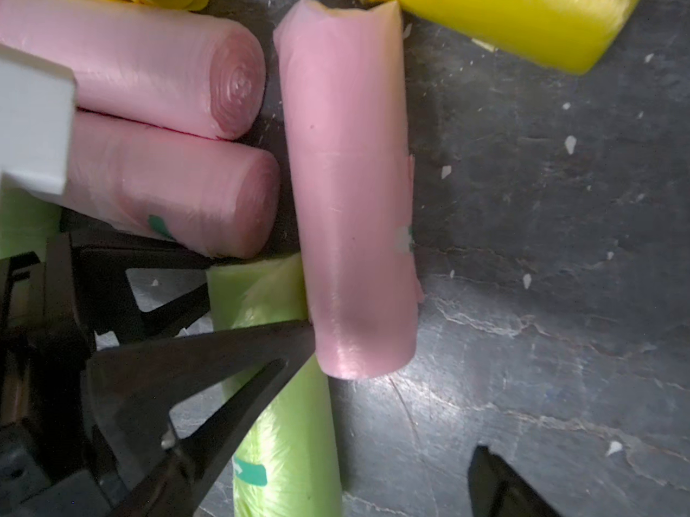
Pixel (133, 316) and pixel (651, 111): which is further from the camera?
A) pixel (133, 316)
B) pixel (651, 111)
A

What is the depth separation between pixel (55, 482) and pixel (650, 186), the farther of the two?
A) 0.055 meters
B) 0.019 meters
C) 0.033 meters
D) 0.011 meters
A

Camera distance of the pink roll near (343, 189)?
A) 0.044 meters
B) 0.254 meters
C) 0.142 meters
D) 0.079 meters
C

